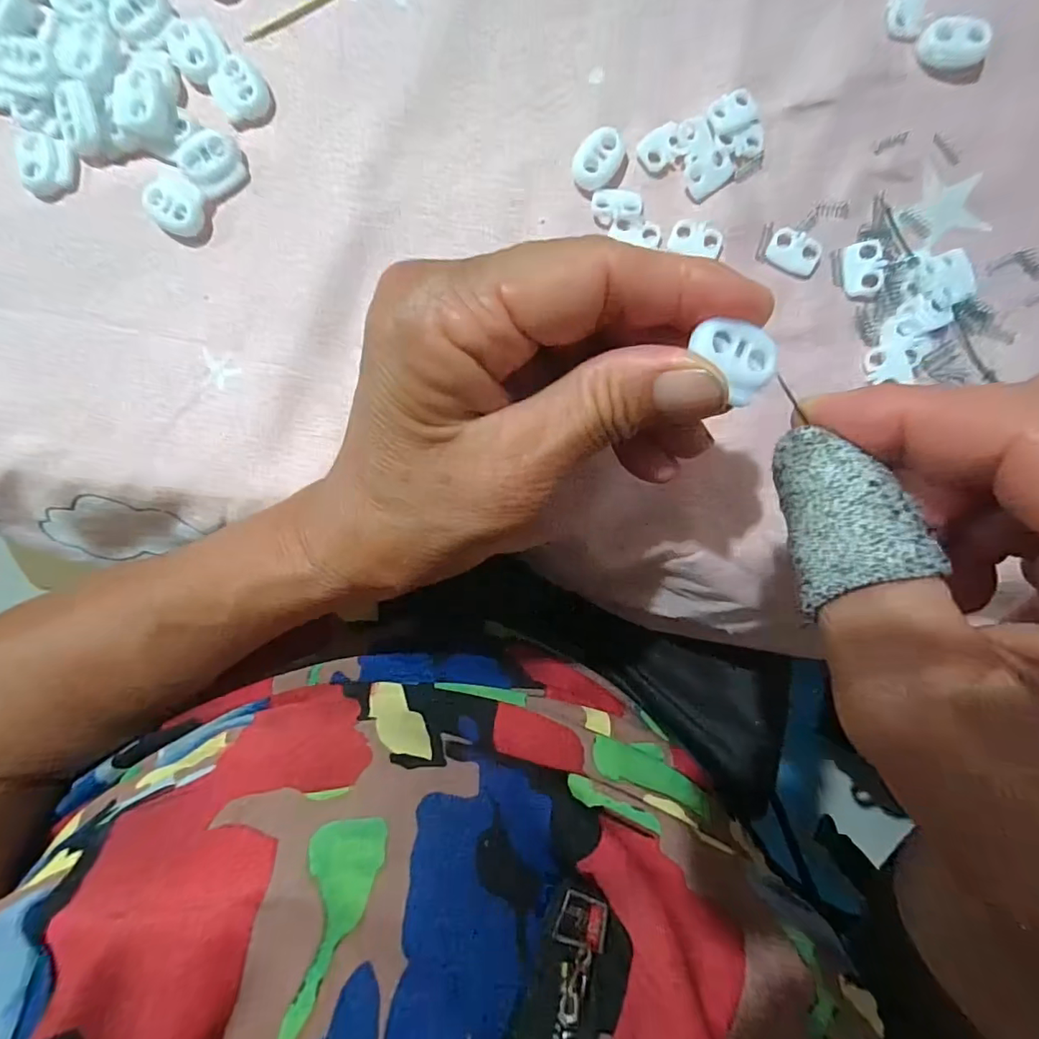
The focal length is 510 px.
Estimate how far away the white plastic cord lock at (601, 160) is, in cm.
18.6
